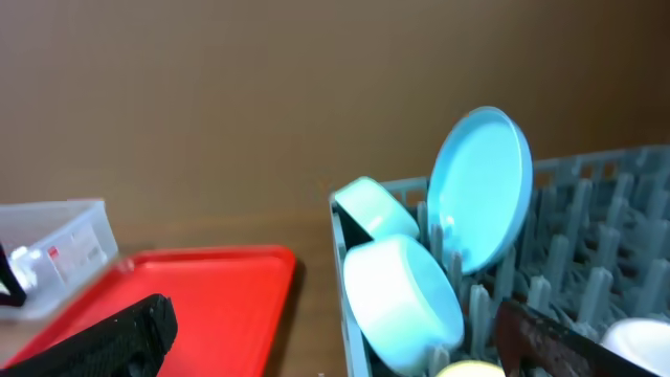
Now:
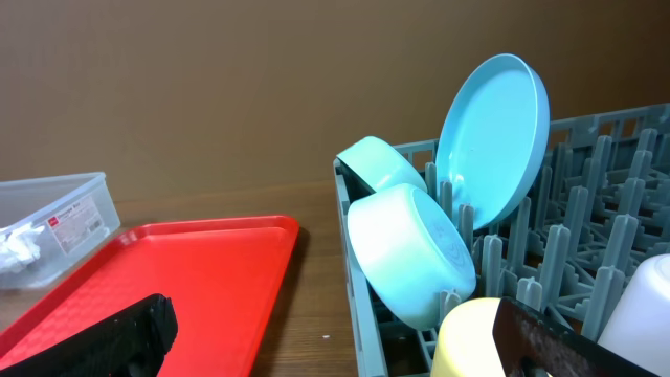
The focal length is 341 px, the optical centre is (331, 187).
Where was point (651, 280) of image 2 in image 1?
[618, 345]
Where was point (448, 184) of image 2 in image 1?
[439, 228]
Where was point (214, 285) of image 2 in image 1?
[212, 319]
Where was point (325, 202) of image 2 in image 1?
[320, 232]
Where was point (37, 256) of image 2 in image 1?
[34, 284]
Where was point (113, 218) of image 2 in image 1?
[111, 245]
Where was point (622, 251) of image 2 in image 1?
[597, 307]
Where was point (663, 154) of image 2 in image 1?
[640, 194]
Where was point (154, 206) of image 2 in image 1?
[151, 231]
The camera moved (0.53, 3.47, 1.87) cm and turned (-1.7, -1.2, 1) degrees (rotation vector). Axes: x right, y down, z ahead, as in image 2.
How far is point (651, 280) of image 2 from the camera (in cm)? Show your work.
Same point in image 1: (618, 345)
Lens distortion: small
Corrected for the turn = (618, 345) rotated by (1.7, 1.2, -1) degrees = (629, 331)
Parallax in y = 331 - 280 = 51 px
Pixels from centre = 331 - 187 = 144 px
Depth = (focal length * move down - pixels from centre * move ahead) / parallax = (341 * 3.47 - 144 * 1.87) / 51 = (1183.27 - 269.28) / 51 = 913.99 / 51 = 17.9 cm
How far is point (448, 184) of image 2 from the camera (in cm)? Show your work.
Same point in image 1: (439, 228)
Lens distortion: small
Corrected for the turn = (439, 228) rotated by (1.7, 1.2, -1) degrees = (447, 216)
Parallax in y = 216 - 184 = 32 px
Pixels from centre = 216 - 187 = 29 px
Depth = (focal length * move down - pixels from centre * move ahead) / parallax = (341 * 3.47 - 29 * 1.87) / 32 = (1183.27 - 54.23) / 32 = 1129.04 / 32 = 35.3 cm
